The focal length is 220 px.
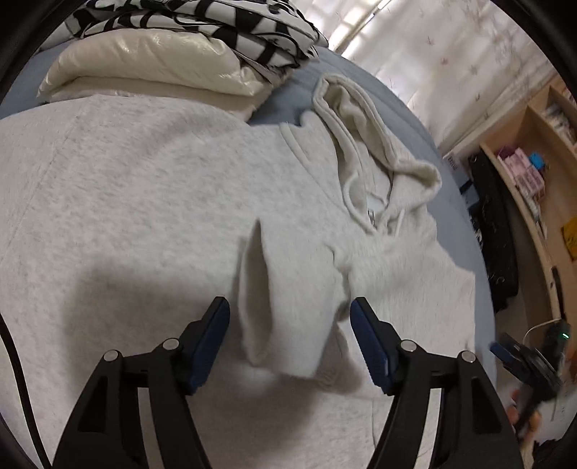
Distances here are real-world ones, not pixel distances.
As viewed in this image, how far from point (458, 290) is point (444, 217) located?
195 mm

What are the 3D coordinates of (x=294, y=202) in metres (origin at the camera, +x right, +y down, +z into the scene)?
(0.006, -0.033, 0.177)

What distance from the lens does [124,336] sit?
8.6cm

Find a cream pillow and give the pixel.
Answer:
[151,68]

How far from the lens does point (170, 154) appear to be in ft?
0.450

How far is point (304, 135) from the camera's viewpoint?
0.651 feet

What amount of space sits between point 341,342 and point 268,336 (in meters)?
0.052

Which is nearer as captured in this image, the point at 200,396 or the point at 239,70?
the point at 200,396

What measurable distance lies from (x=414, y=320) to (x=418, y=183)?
0.682ft

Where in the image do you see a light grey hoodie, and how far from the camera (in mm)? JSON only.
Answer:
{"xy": [144, 216], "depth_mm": 113}

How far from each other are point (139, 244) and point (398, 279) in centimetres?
21.0

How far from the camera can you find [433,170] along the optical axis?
0.280 meters

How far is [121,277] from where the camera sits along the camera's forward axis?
9.4 centimetres

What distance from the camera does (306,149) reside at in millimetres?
197

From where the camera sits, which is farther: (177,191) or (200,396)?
(177,191)

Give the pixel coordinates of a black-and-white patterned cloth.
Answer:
[202, 25]

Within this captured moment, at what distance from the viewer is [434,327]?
218 mm

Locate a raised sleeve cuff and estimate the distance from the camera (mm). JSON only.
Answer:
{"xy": [277, 307], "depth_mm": 111}

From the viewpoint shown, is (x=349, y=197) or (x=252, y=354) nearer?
(x=252, y=354)

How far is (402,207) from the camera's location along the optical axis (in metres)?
0.241

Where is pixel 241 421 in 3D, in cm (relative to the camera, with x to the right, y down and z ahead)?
(-2.6, 10.0, 9.4)
